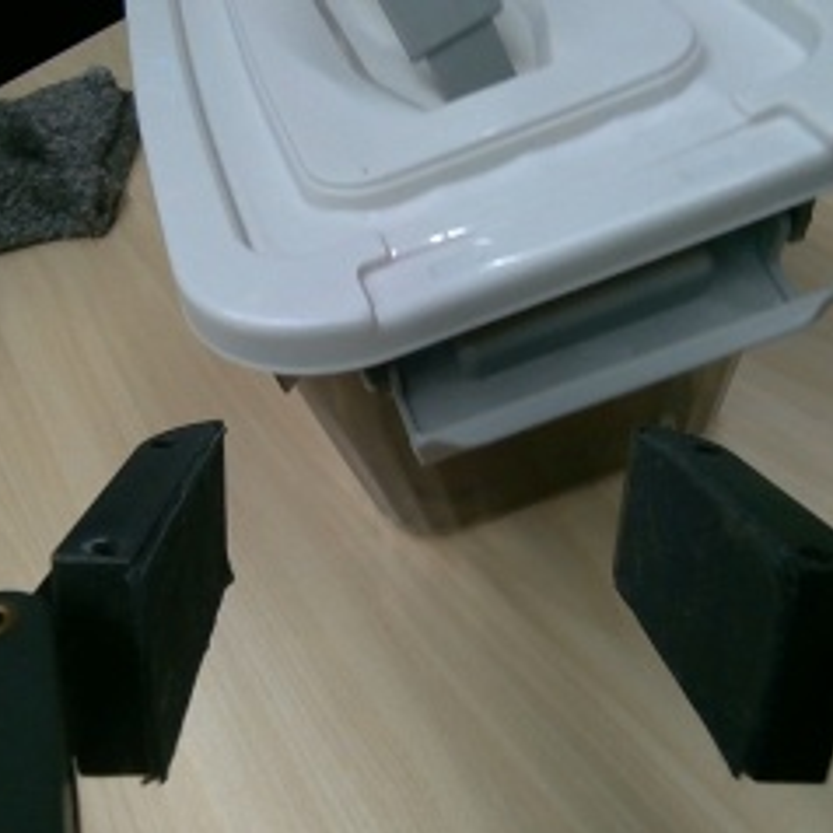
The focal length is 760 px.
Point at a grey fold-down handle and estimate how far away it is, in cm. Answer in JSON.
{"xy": [673, 316], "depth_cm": 16.9}
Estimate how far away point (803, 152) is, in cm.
14.6
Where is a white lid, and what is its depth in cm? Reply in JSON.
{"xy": [383, 215], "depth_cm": 17.1}
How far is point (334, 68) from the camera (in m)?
0.202
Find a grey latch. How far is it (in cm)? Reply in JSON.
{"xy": [470, 43], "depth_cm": 17.7}
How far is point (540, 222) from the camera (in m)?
0.150
